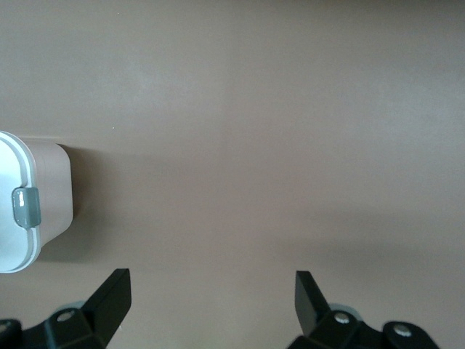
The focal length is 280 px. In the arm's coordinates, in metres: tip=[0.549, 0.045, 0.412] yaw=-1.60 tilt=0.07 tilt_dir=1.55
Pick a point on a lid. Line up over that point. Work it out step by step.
Lid: at (19, 207)
Where the gripper would land: (241, 181)
Offset right in the image ≈ -0.314 m
Offset up in the image ≈ -0.009 m
Image right, in the arm's axes = (cos(yaw), sin(yaw)) = (cos(-1.60), sin(-1.60)) = (-0.029, -1.000)
Image up, in the arm's axes = (-sin(yaw), cos(yaw)) = (1.000, -0.029)
Move = offset right * image right + offset up * image up = -0.314 * (-0.029, -1.000) + (-0.009) * (1.000, -0.029) = (0.000, 0.314) m
Goal = tip + move = (0.549, 0.045) + (0.000, 0.314) = (0.549, 0.359) m
Distance to move = sqrt(0.000^2 + 0.314^2) = 0.314 m
Lined up to begin with (within 0.02 m)? 0.314 >= 0.02, so no
